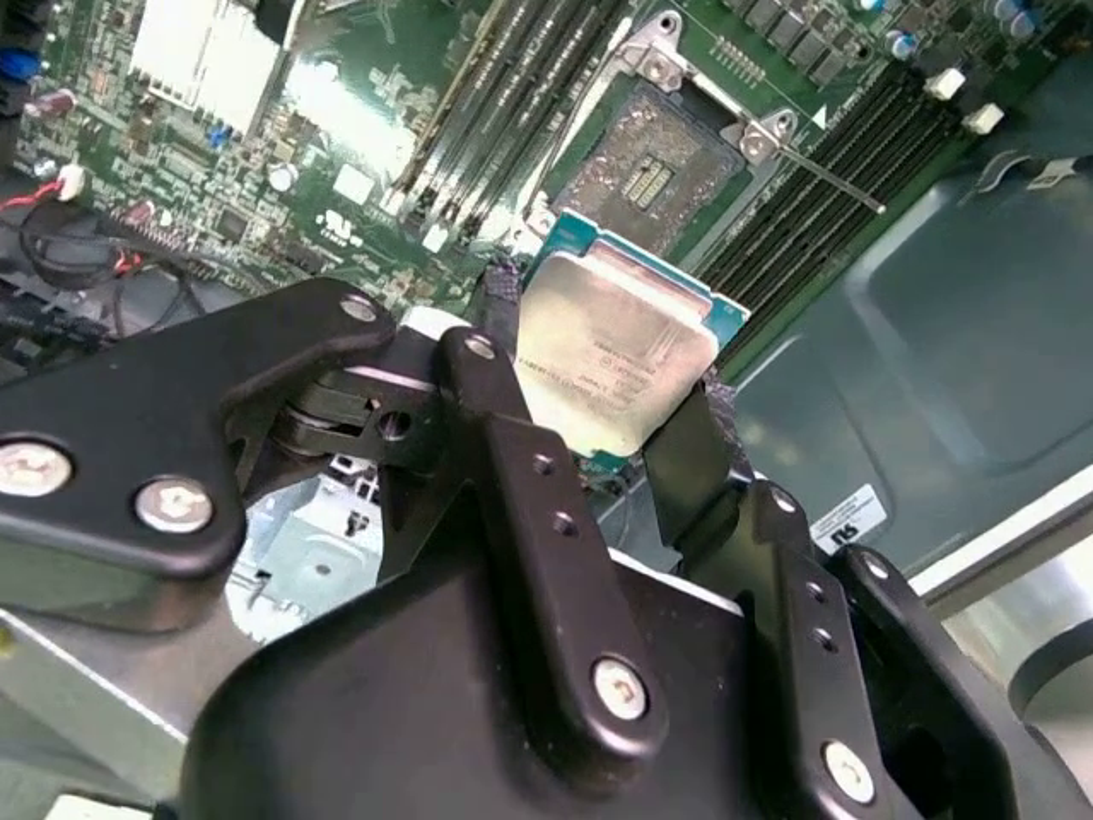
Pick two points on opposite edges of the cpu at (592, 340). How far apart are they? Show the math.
True size ≈ 4.2 cm
Opposite edges: (519, 297), (684, 394)
Size in the image = √((684 − 519)² + (394 − 297)²) = 191 px
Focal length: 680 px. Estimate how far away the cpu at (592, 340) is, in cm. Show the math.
Depth = focal length × true size / size in the image = 680 × 4.2 / 191 = 15.0 cm
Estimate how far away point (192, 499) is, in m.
0.062
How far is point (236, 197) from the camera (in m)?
0.277
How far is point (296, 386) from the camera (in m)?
0.091
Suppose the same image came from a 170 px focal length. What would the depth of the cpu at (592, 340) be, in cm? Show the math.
Depth = focal length × true size / size in the image = 170 × 4.2 / 191 = 3.7 cm
